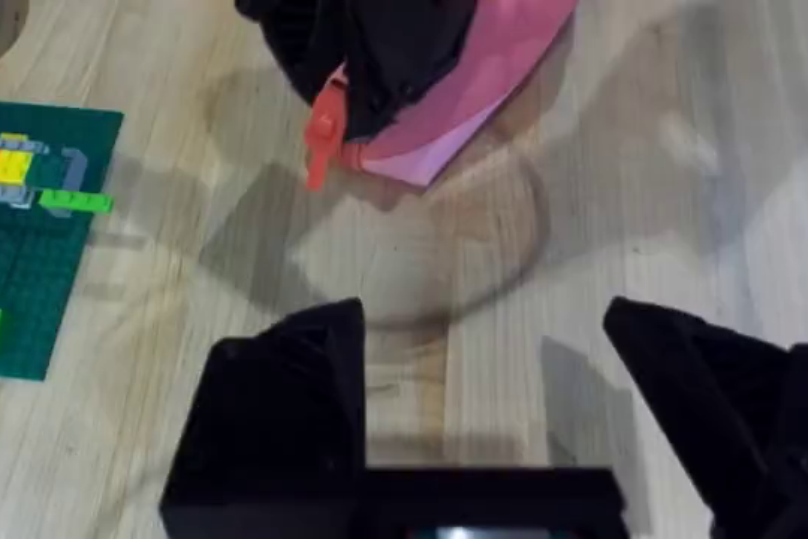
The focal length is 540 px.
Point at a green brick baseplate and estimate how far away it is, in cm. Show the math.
Pixel: (92, 202)
Edge pixels: (39, 198), (112, 204)
Size in pixels = √((112 - 39)² + (204 - 198)²) = 73 px
Actual size ≈ 3.3 cm
Distance from the camera = focal length · actual size / size in pixels = 540 · 3.3 / 73 = 24.4 cm
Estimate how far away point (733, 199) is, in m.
0.303
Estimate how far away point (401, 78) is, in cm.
19.7
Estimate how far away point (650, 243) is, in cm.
29.5
